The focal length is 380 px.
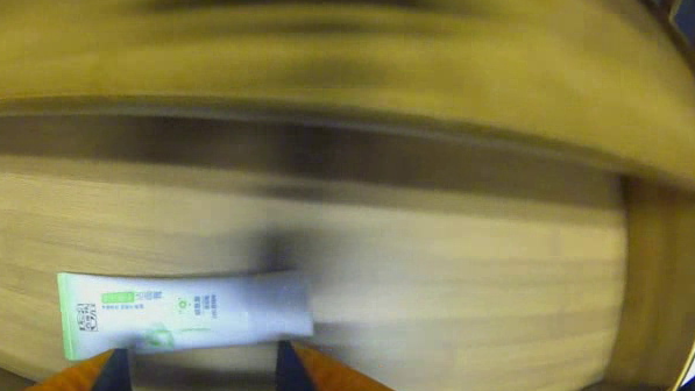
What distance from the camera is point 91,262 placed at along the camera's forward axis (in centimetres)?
18.7

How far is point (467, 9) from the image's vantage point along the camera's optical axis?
0.128 m

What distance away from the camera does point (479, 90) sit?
4.45 inches

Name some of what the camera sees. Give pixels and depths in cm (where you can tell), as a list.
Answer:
- open wooden drawer (378, 284): 21.4 cm
- white plastic tube (184, 314)
- wooden countertop (262, 38)

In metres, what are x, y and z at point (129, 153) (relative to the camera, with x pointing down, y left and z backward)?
(-0.033, 0.135, -0.212)

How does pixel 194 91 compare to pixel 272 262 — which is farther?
pixel 272 262

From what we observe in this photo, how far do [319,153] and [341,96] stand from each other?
128 mm

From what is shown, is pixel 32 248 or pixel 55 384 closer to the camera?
pixel 55 384

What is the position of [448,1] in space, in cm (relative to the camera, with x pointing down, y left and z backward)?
(-8.3, -4.8, -12.8)

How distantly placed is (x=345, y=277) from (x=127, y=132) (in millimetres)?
174

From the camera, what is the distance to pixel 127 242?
0.640 feet

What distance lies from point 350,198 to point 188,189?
0.097 metres

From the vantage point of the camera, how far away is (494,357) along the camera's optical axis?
0.696ft

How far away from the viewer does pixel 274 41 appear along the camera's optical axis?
10.7 cm

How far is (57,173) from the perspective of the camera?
198 millimetres

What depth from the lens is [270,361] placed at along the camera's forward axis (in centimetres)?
19.6

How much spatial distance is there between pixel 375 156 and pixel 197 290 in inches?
5.42
